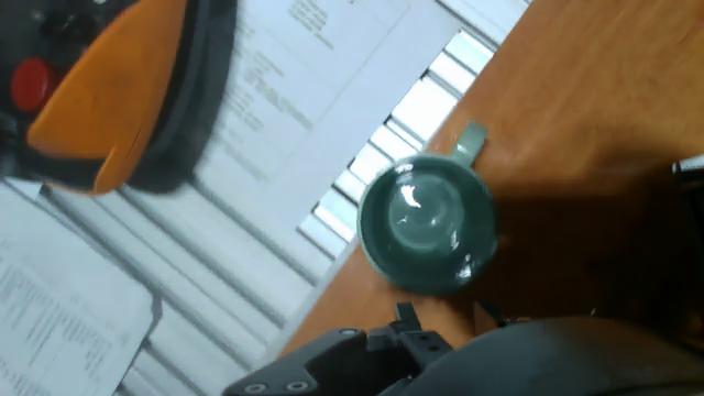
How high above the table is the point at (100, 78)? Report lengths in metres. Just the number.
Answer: 0.130
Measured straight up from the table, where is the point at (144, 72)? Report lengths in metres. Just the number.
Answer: 0.110
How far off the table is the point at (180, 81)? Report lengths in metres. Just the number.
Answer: 0.059
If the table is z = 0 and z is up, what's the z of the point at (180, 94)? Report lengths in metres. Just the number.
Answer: 0.057
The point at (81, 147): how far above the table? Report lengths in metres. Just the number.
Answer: 0.120
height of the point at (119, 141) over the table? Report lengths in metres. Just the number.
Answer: 0.110
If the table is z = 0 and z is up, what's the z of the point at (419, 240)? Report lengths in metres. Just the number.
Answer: 0.021
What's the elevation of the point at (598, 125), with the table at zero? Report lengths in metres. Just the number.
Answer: 0.000
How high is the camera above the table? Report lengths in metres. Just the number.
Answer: 0.392
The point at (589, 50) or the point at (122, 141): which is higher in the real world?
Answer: point at (122, 141)
